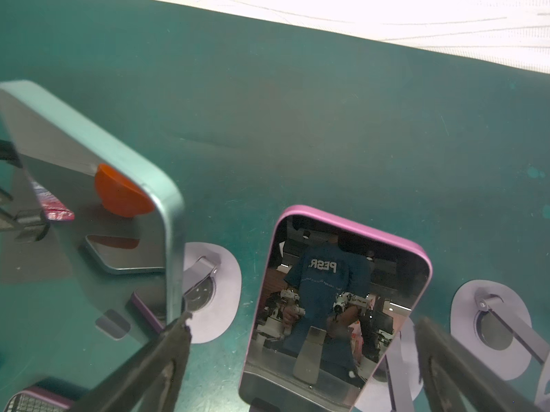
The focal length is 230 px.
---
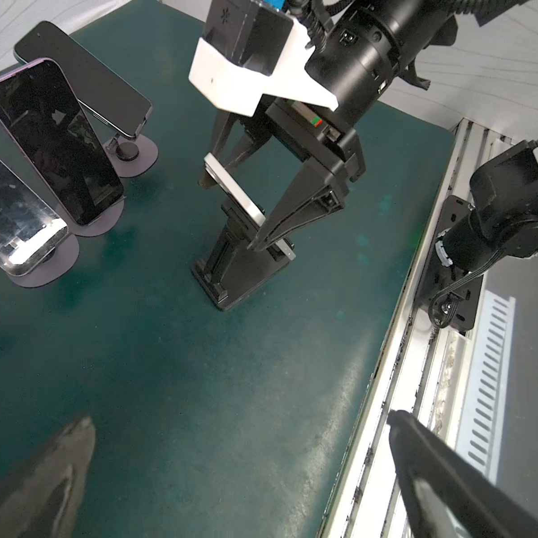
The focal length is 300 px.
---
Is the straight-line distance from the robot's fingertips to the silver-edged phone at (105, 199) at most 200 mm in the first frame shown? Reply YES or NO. YES
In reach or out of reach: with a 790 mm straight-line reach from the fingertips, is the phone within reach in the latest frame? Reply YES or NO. YES
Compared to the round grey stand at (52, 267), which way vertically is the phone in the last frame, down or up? up
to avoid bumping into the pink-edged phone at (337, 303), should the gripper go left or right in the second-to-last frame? left
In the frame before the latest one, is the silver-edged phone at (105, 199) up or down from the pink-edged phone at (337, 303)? up
